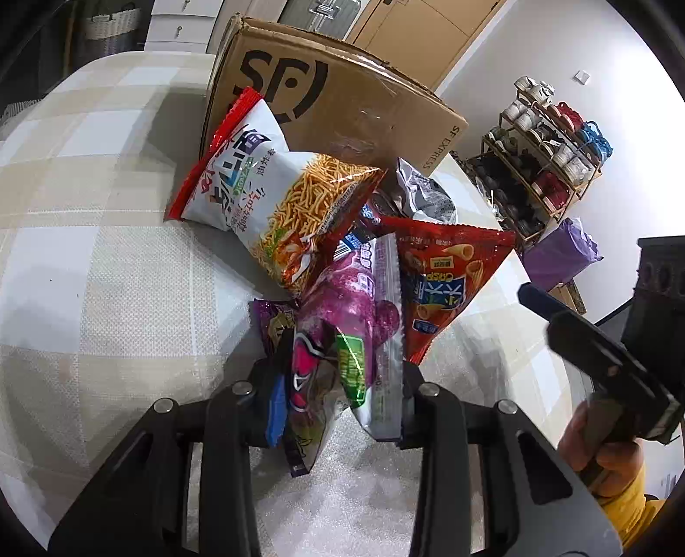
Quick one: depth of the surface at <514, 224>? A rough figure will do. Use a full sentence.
Relative to the camera, the surface at <514, 224> sits at a depth of 172 cm.
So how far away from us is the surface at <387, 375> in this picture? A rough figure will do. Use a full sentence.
The estimated depth of the surface at <387, 375> from the camera is 8 cm.
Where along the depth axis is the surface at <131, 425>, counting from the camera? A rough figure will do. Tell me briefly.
The depth at the surface at <131, 425> is 8 cm.
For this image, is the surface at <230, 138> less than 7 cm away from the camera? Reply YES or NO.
NO
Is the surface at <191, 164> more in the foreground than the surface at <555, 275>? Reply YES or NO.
YES
